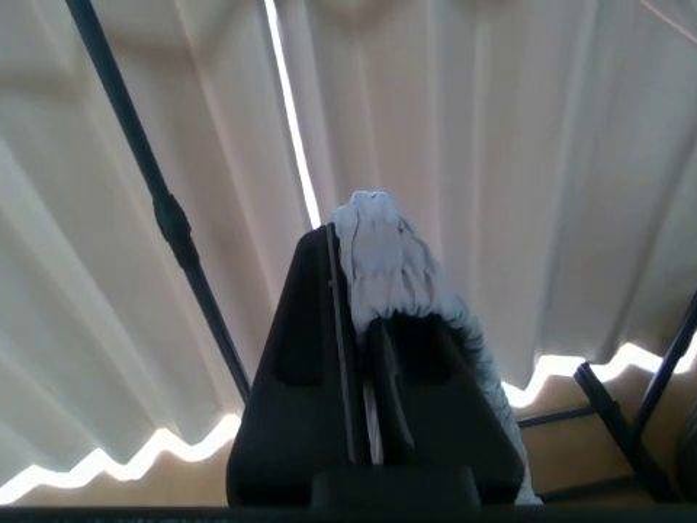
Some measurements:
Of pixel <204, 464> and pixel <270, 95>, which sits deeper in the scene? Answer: pixel <204, 464>
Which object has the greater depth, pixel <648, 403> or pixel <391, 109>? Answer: pixel <648, 403>
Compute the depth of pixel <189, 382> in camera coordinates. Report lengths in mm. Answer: 1067
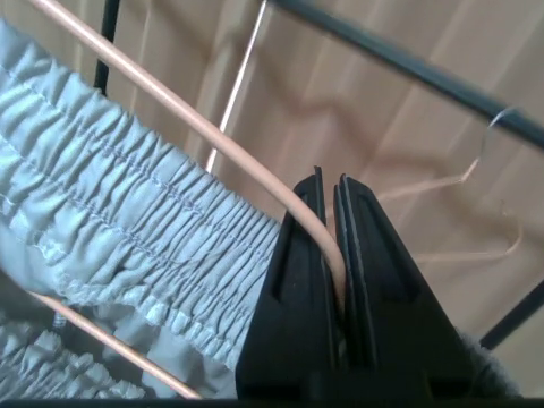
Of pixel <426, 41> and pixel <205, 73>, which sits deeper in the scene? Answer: pixel <205, 73>
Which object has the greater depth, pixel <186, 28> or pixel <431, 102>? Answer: pixel <186, 28>
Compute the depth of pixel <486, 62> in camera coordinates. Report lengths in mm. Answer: 505
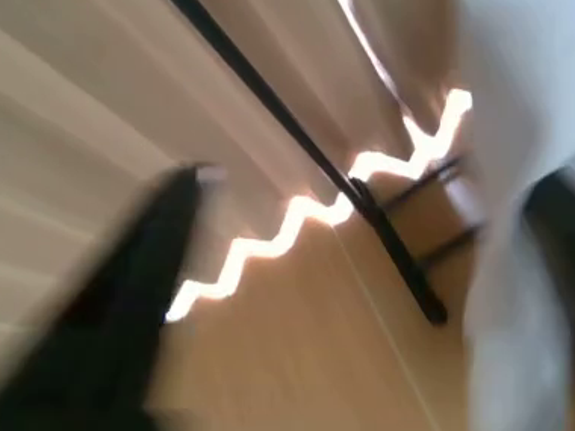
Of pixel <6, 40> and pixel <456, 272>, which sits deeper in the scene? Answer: pixel <456, 272>
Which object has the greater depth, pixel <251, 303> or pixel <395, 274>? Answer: pixel <251, 303>
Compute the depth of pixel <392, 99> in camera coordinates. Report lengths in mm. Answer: 1011
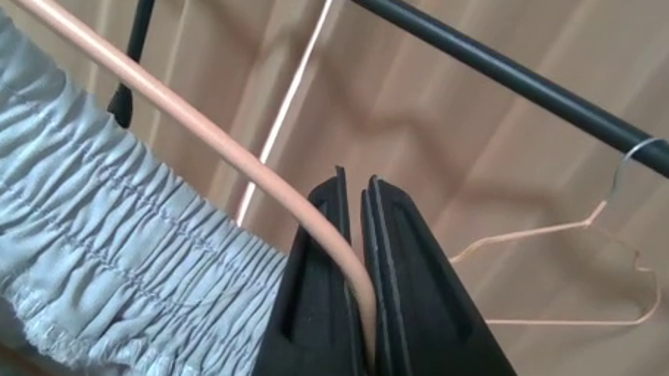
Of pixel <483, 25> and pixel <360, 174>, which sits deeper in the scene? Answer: pixel <360, 174>
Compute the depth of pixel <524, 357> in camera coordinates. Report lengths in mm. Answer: 713
